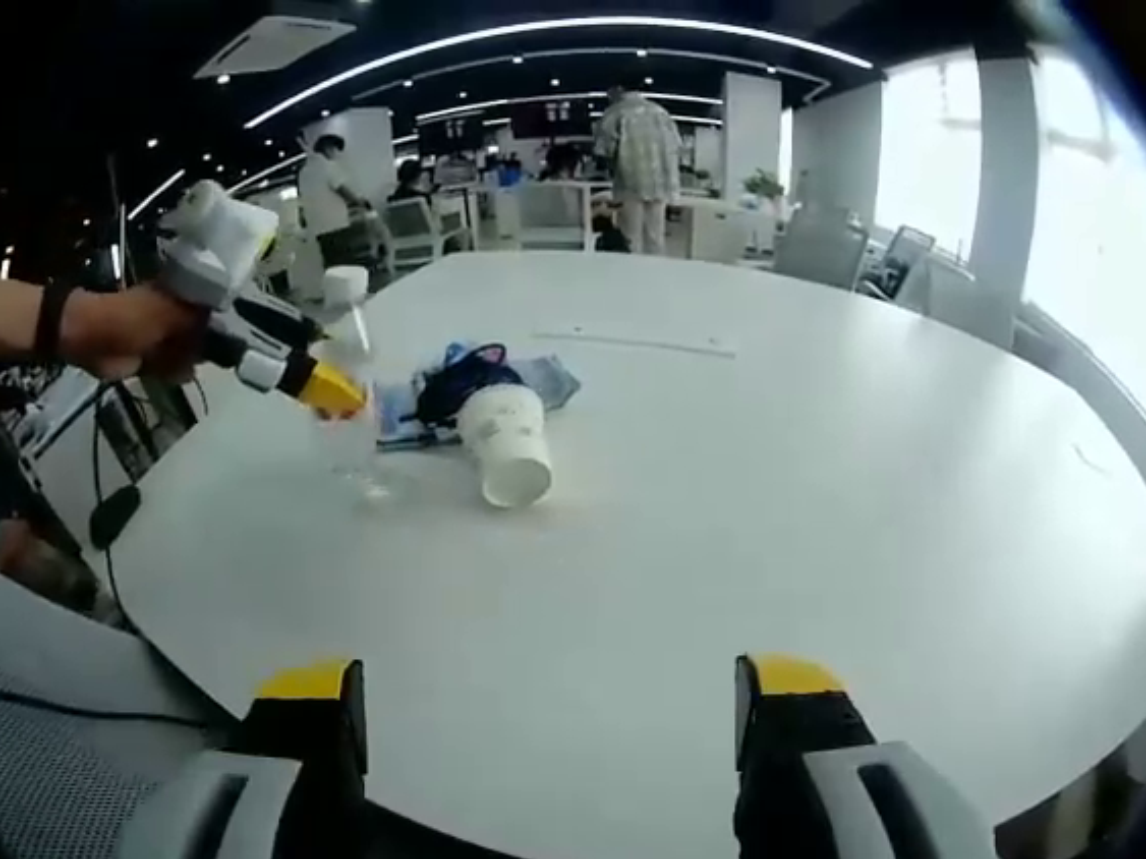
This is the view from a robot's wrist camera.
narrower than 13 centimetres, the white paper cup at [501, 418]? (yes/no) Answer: Yes
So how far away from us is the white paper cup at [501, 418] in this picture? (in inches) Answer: Around 12.6 inches
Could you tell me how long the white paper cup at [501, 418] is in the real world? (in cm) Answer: Around 9.9 centimetres
